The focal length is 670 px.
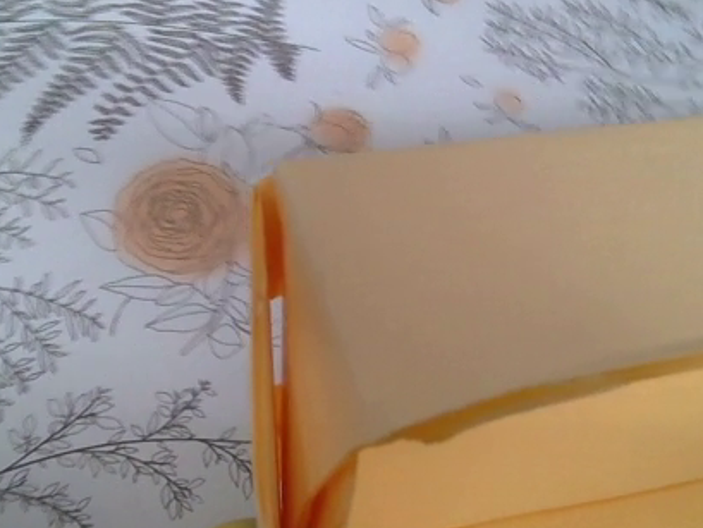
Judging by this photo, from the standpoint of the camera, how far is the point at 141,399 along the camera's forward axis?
6.56 inches

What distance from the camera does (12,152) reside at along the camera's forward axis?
0.196 m

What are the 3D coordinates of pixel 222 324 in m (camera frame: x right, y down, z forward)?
(-0.035, 0.016, 0.179)

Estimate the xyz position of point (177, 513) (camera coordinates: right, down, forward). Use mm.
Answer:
(-42, 60, 155)

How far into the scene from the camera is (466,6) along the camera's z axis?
250 millimetres

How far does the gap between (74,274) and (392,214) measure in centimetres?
13.7

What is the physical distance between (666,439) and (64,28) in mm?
216

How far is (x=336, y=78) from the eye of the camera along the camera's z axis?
0.226 m

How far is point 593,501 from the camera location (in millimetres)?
156

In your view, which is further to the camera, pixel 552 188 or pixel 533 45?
pixel 533 45

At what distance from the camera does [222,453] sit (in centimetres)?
16.3

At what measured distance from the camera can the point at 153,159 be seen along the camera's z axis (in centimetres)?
20.2

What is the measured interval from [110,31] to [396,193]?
188 millimetres

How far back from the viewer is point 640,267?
67 millimetres

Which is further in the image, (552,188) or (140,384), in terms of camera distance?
(140,384)

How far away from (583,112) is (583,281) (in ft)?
0.602

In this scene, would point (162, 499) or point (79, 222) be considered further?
point (79, 222)
